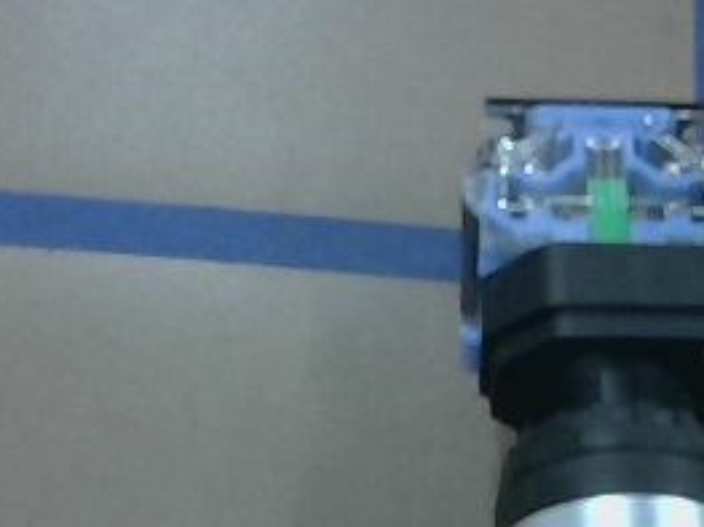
Input: Who's closer to the camera, point column 164, row 469 or point column 405, row 76?
Output: point column 164, row 469
Input: What depth does the camera see point column 477, row 218 at in cm? Just the number.
Output: 16.0
Input: Checking: how far is point column 491, row 44 from my camera right now in cm? Just the number.
Output: 21.0
